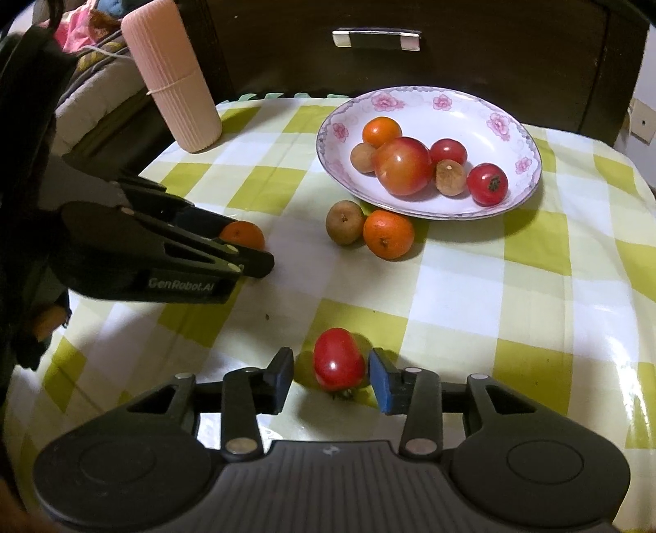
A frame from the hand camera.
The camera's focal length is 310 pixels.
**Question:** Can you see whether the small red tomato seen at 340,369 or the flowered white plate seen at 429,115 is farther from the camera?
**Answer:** the flowered white plate

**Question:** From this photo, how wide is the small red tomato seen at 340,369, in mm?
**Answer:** around 23 millimeters

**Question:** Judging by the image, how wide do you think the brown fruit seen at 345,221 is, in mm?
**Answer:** around 25 millimeters

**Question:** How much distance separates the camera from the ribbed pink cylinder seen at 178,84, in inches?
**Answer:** around 9.0 inches

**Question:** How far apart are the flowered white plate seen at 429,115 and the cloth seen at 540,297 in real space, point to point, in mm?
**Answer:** around 205 millimeters

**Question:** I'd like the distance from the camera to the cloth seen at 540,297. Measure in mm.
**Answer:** around 169 millimeters

